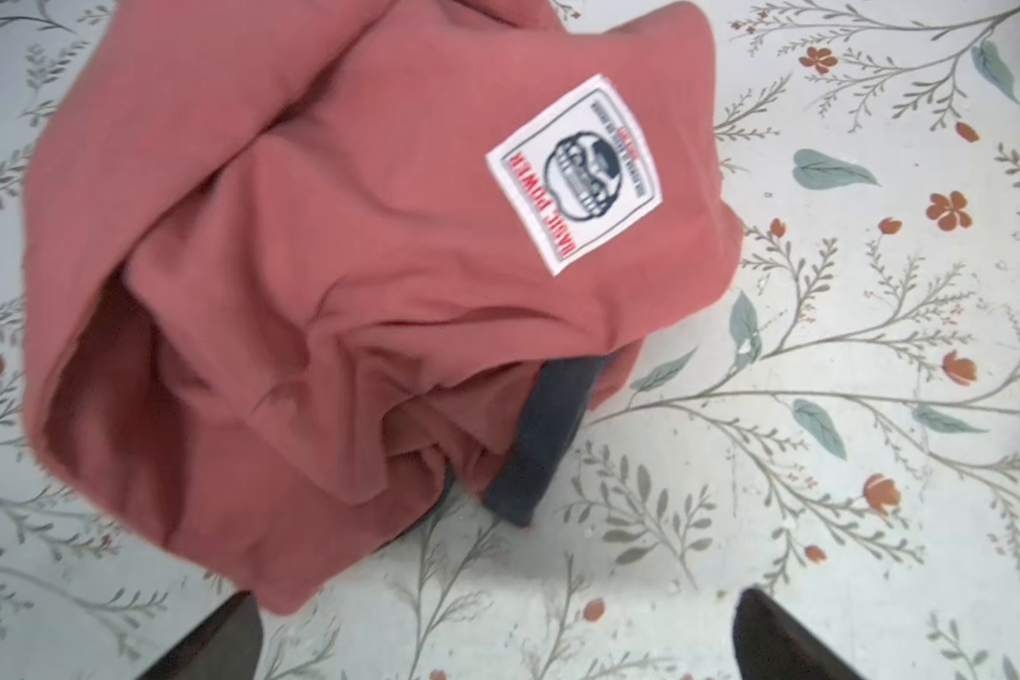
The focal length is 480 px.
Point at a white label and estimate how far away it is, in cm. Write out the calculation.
Pixel: (572, 167)
Edge pixels: (516, 212), (641, 133)
Size in pixels = √((641 - 516)² + (212 - 133)²) = 148 px
True size ≈ 4.3 cm
Distance = focal length × true size / size in pixels = 480 × 4.3 / 148 = 13.9 cm
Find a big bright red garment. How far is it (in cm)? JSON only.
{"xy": [304, 312], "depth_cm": 14.7}
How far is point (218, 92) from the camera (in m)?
0.122
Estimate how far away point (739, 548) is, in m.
0.161
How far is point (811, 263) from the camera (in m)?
0.186
